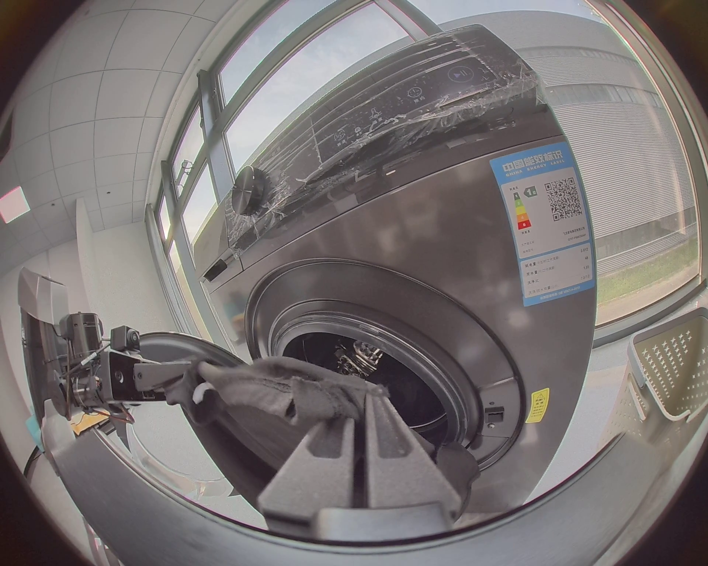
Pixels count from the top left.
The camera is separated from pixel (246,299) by 278 millimeters.
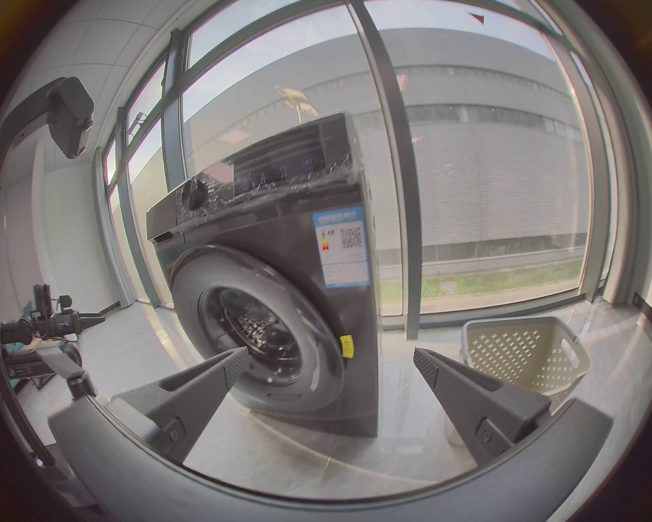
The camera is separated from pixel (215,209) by 257 millimeters.
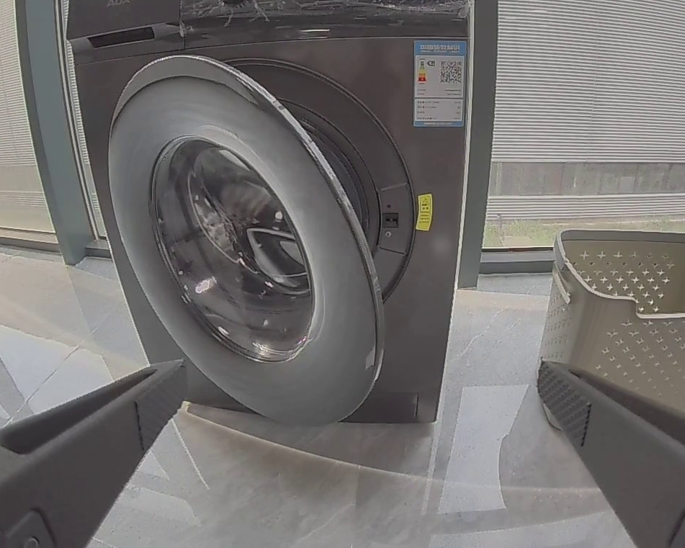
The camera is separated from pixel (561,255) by 625 millimeters.
